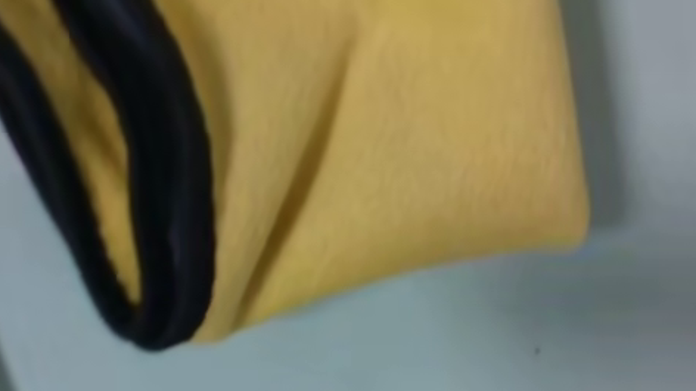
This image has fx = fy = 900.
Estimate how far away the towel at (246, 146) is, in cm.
23.7
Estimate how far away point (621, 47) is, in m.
0.27
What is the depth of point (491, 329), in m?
0.29
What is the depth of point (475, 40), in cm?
22.8
